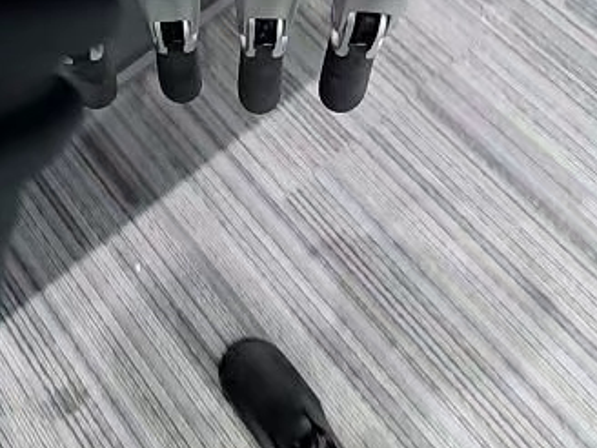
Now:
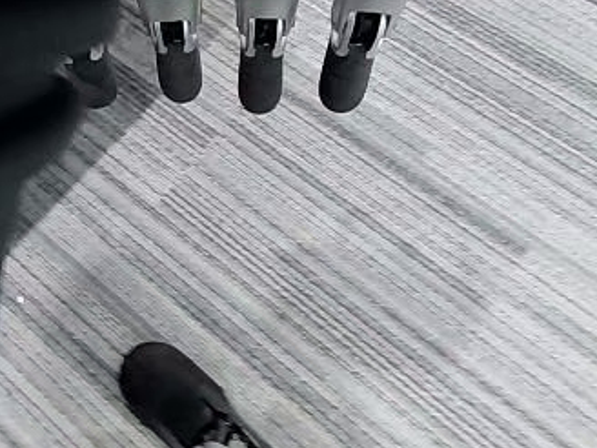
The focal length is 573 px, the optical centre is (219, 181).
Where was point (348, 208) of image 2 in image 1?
[484, 243]
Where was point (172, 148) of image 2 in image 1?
[305, 146]
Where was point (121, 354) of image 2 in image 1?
[224, 342]
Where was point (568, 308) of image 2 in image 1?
out of view
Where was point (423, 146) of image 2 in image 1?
[581, 192]
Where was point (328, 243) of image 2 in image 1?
[456, 276]
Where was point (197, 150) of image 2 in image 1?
[331, 152]
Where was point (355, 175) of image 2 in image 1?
[498, 210]
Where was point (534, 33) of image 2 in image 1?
out of view
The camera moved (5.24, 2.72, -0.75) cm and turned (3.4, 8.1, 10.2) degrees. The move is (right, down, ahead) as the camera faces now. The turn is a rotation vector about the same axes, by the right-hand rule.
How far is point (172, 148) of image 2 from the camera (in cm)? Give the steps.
Match in image 1: (305, 146)
Lens distortion: small
With the camera's turn undone = (305, 146) rotated by (-3.4, -8.1, -10.2) degrees = (219, 173)
Disparity in x = 219 - 172 = 47 px
Pixels from centre = 219 - 219 = 0 px
Depth = (focal length × move right - pixels from centre × move ahead) / disparity = (573 × 5.24 - 0 × (-0.75)) / 47 = (3002.52 - 0) / 47 = 3002.52 / 47 = 63.9 cm
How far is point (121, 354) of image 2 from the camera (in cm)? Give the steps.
Match in image 1: (224, 342)
Lens distortion: small
With the camera's turn undone = (224, 342) rotated by (-3.4, -8.1, -10.2) degrees = (175, 384)
Disparity in x = 175 - 121 = 54 px
Pixels from centre = 175 - 219 = -44 px
Depth = (focal length × move right - pixels from centre × move ahead) / disparity = (573 × 5.24 - (-44) × (-0.75)) / 54 = (3002.52 - 33) / 54 = 2969.52 / 54 = 55.0 cm
